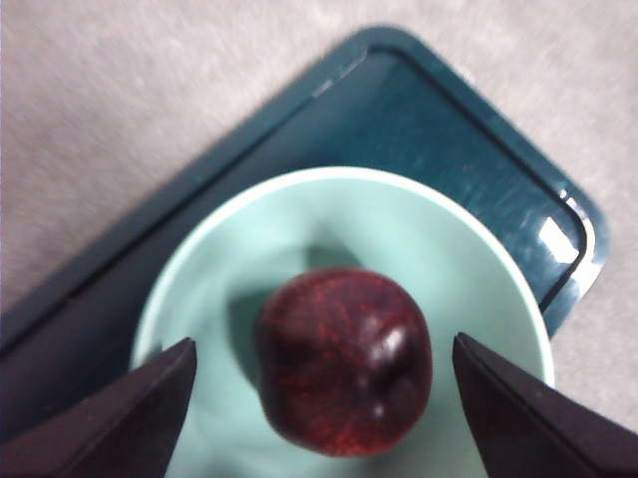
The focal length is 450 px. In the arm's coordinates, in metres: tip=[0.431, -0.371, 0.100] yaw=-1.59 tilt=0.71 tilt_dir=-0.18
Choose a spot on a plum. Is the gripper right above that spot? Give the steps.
Plum: at (345, 361)
Where the gripper would land: (330, 348)
Gap right in the image ≈ 0.004 m
Gap up in the image ≈ -0.003 m
Image right, in the arm's axes = (cos(yaw), sin(yaw)) = (cos(-1.59), sin(-1.59)) = (-0.019, -1.000)
Image up, in the arm's axes = (-sin(yaw), cos(yaw)) = (1.000, -0.019)
Move = gap right * image right + gap up * image up = 0.004 * (-0.019, -1.000) + (-0.003) * (1.000, -0.019) = (-0.003, -0.004) m
New position = tip + move = (0.431, -0.371) + (-0.003, -0.004) = (0.428, -0.375) m
Distance to move = sqrt((-0.003)^2 + (-0.004)^2) = 0.005 m
Lined up (within 0.02 m)? 0.005 < 0.02, so yes
